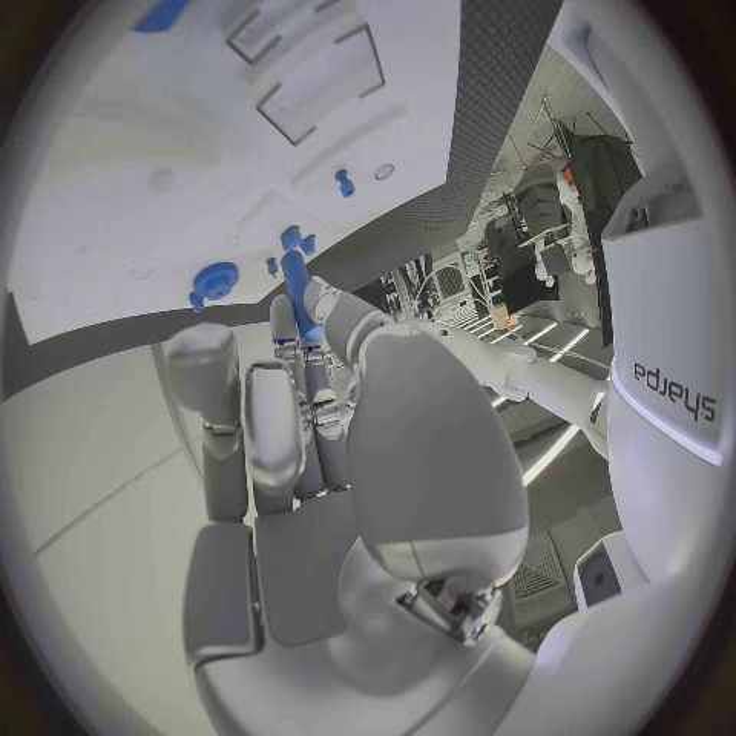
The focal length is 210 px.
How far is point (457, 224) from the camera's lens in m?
0.44

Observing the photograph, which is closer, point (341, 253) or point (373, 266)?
point (341, 253)

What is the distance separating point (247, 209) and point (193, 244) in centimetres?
6.2

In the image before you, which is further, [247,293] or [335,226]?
[247,293]

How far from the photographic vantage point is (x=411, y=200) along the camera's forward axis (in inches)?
10.93

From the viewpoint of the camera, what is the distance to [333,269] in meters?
0.44

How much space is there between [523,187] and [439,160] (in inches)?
61.92

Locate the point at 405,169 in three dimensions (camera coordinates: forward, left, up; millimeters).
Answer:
(188, -49, 178)

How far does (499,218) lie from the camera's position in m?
1.73

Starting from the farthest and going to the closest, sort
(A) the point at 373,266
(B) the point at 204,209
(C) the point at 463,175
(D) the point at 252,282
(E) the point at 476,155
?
(A) the point at 373,266 > (D) the point at 252,282 > (C) the point at 463,175 > (E) the point at 476,155 > (B) the point at 204,209

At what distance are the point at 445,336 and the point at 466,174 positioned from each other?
0.805ft

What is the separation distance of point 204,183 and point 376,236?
0.32 meters

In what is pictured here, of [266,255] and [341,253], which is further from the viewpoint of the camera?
[341,253]

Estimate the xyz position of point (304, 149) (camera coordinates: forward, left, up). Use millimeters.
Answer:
(122, 44, 135)

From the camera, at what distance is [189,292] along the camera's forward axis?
0.704ft

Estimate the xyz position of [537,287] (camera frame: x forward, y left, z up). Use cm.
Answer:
(264.6, -297.4, 109.2)

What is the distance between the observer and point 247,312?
0.42m

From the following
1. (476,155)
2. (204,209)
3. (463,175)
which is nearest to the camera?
(204,209)

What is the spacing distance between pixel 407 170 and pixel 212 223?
0.681 ft

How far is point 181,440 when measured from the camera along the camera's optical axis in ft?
2.57

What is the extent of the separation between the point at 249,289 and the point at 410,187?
0.28 m

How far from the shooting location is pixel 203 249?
0.16m

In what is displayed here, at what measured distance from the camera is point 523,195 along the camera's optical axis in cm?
103.0
